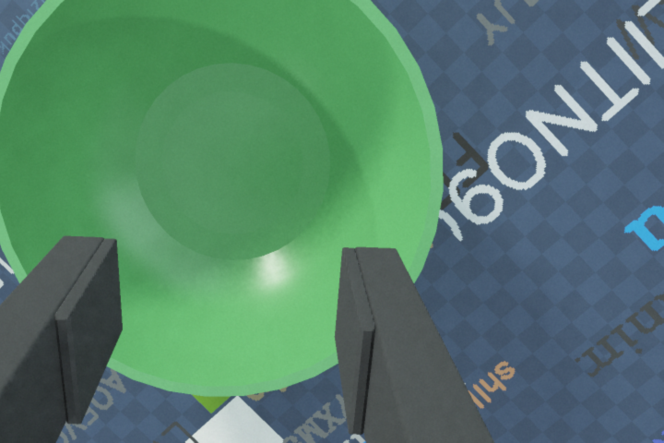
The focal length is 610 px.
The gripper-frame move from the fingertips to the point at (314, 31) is 1.8 centimetres right, 3.5 centimetres up and 8.4 centimetres forward.
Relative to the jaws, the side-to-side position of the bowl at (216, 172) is 1.2 centimetres left.
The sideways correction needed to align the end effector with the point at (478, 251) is 7.3 centimetres right.
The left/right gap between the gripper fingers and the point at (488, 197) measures 7.5 centimetres right.
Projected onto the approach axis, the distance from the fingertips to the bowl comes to 9.5 centimetres.
